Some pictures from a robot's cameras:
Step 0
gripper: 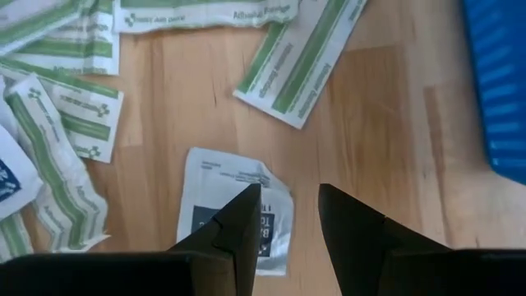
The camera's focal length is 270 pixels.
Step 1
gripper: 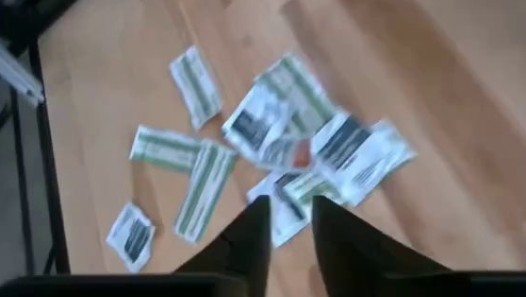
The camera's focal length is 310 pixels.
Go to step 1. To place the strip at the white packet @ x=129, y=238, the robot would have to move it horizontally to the left in the image.
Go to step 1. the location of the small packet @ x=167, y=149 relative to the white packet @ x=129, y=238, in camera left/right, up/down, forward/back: 3.6 cm to the right, 8.5 cm up and 0.2 cm forward
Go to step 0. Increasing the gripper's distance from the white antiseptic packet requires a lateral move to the right.
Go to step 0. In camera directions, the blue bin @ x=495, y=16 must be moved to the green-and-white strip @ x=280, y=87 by 8.1 cm to the left, 2.2 cm down and 2.4 cm forward.
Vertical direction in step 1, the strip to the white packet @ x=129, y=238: down.
